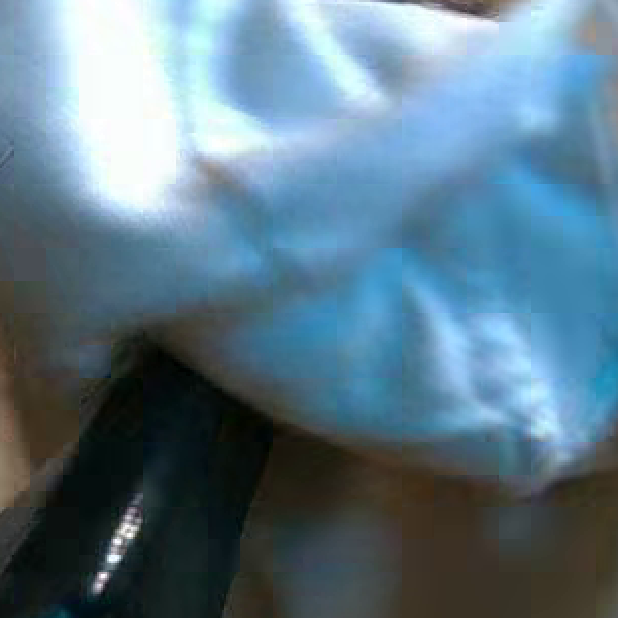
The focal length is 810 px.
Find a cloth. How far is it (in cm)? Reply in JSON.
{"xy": [413, 225], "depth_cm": 7.2}
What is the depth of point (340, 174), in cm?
6.8
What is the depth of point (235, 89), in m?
0.075
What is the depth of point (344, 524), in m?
0.092
